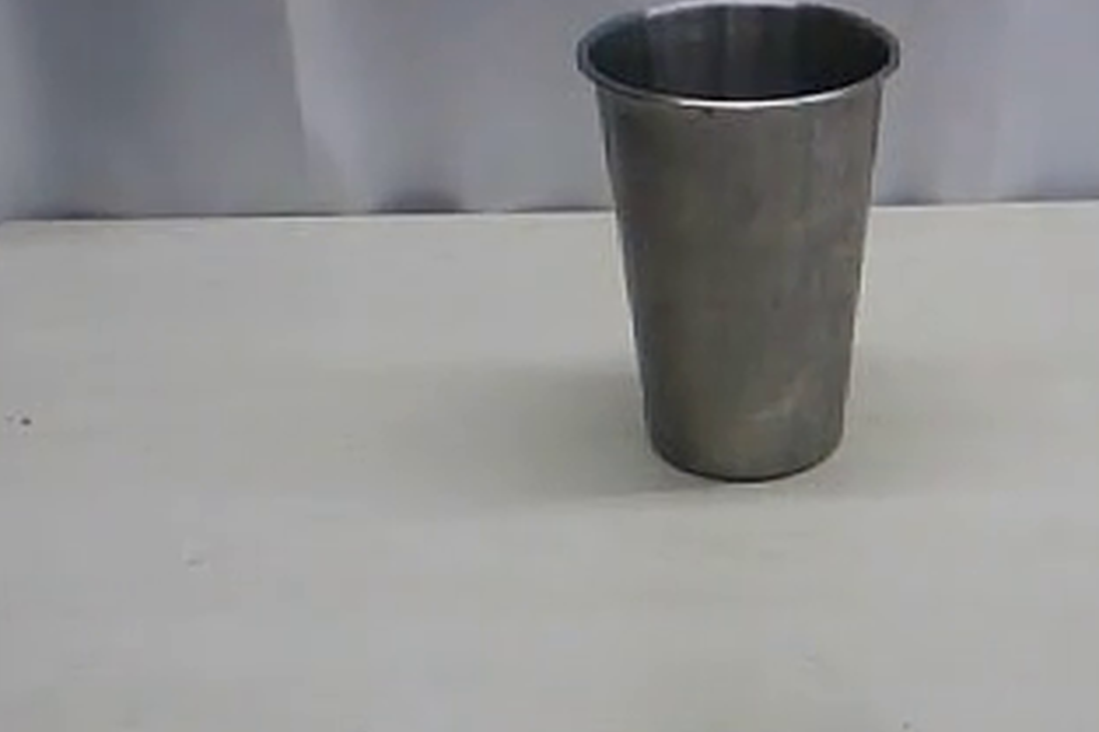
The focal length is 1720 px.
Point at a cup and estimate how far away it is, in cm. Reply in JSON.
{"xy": [740, 243], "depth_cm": 47.1}
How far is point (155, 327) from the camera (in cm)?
60.7
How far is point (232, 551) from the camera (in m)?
0.488
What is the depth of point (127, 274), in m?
0.643
